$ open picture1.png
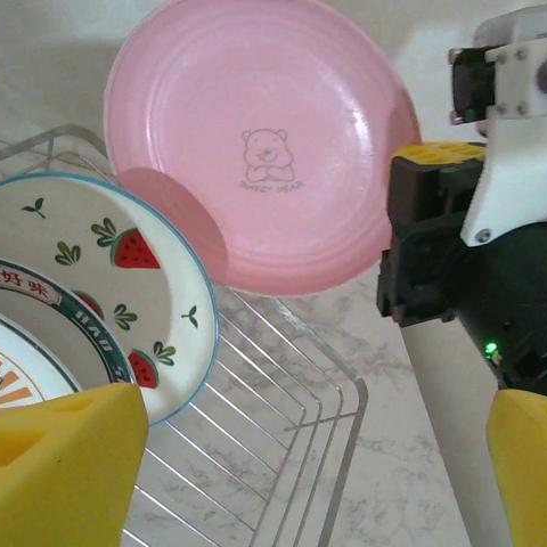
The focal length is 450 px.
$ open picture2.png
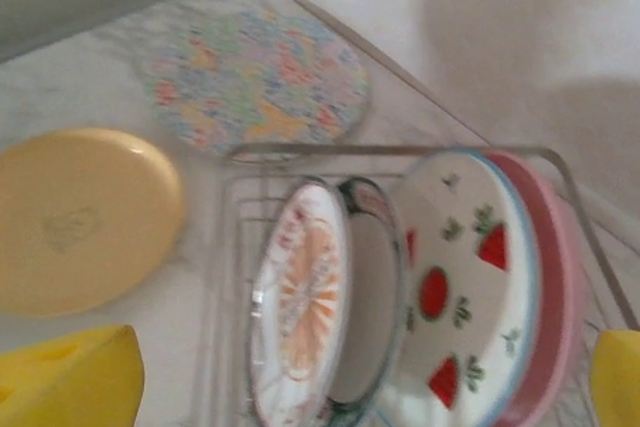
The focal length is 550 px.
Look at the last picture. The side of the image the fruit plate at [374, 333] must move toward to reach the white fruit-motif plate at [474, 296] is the right.
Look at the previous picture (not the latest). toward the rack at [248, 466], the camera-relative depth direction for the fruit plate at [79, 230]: farther
